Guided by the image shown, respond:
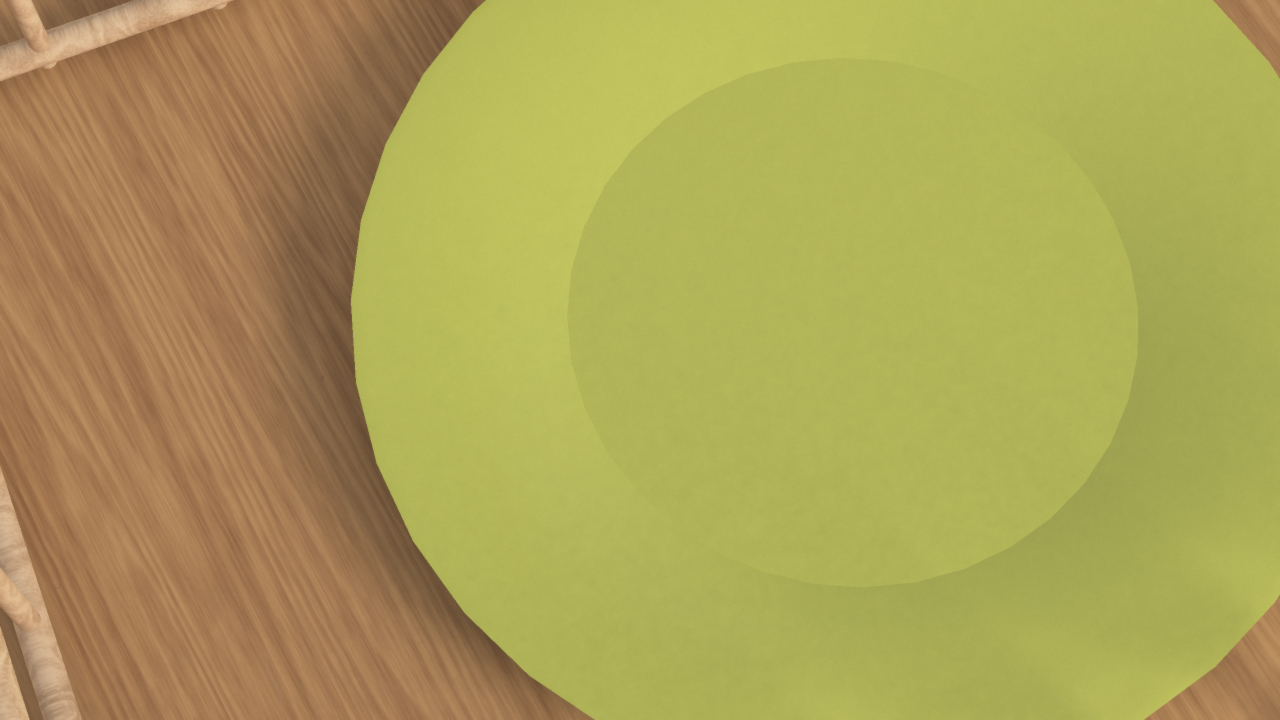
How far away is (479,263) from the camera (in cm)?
62.8

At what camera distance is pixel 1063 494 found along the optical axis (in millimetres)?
613

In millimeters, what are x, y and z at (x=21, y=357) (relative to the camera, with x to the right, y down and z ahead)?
(-150, -1, 632)

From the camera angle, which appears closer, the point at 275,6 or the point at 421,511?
the point at 421,511

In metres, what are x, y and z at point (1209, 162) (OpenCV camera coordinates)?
(0.138, -0.048, 0.635)

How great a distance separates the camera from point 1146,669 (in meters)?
0.586

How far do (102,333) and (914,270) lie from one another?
0.198m

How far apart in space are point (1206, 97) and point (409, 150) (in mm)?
195

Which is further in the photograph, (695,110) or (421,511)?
(695,110)

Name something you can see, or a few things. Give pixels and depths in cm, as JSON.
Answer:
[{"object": "plate", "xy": [836, 350], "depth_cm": 62.6}]

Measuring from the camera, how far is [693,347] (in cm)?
62.7

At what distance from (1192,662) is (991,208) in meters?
0.124

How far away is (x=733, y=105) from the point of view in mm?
650

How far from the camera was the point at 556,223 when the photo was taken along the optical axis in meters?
0.637

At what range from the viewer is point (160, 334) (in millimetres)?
634

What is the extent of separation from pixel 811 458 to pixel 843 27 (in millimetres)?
114

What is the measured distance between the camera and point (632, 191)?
642 millimetres
